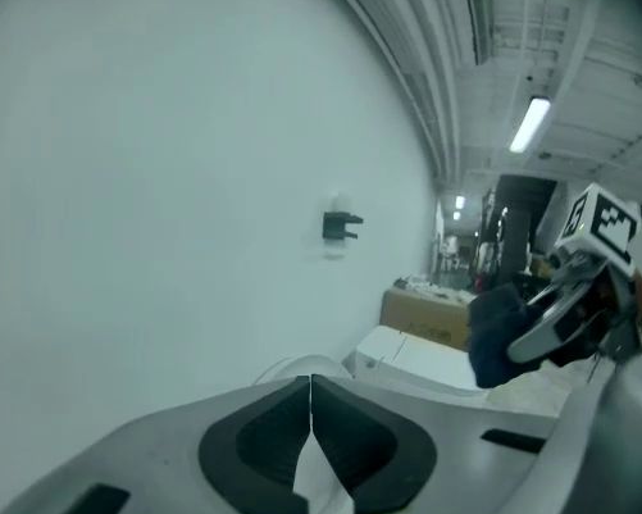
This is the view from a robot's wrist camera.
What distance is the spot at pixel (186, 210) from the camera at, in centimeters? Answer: 36.2 cm.
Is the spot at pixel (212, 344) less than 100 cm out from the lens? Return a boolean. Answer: True
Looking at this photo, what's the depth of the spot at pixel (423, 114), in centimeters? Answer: 208.3 cm.
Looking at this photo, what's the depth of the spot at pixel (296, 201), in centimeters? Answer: 64.0 cm.
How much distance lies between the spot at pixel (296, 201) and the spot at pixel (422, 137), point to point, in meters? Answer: 2.871 m.
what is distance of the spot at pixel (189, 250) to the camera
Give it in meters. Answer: 0.372 m.
